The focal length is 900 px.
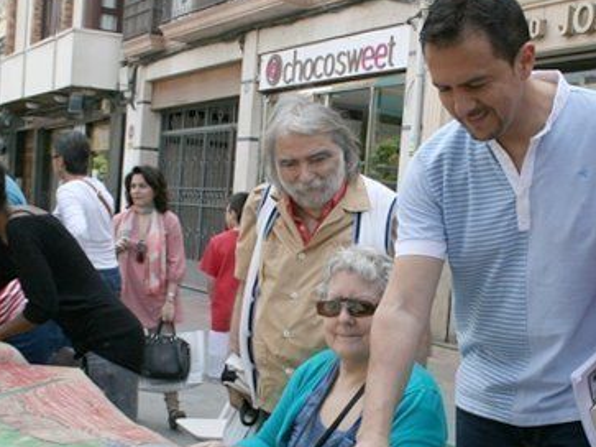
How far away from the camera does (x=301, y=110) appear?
2619mm

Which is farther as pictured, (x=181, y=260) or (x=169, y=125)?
(x=169, y=125)

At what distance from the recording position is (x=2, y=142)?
23.0 meters

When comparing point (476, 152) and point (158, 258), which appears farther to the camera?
point (158, 258)

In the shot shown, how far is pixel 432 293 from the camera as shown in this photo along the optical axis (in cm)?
192

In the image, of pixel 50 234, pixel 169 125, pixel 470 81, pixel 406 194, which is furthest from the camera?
pixel 169 125

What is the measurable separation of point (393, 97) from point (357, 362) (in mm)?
7631

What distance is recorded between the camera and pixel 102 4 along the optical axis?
16850 mm

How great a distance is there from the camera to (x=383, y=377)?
5.87 feet

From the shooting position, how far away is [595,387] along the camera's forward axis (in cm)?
181

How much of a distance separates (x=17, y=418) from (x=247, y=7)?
30.4 feet

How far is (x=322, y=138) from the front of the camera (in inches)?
102

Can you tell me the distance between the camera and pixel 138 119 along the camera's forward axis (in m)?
15.3

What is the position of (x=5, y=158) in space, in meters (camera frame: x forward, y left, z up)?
(22.99, 7.33, 1.63)

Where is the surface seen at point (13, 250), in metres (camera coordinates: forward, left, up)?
(3.14, 0.97, -0.09)

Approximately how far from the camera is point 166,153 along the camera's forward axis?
15005mm

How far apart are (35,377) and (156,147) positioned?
1225 centimetres

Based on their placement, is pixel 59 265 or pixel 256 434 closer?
pixel 256 434

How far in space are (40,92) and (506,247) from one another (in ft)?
56.0

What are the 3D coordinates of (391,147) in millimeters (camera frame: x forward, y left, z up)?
(9635, -1008, 821)

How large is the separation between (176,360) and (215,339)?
45.7 inches

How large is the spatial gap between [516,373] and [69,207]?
3749 millimetres

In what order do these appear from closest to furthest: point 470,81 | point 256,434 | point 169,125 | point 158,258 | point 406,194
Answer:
1. point 470,81
2. point 406,194
3. point 256,434
4. point 158,258
5. point 169,125
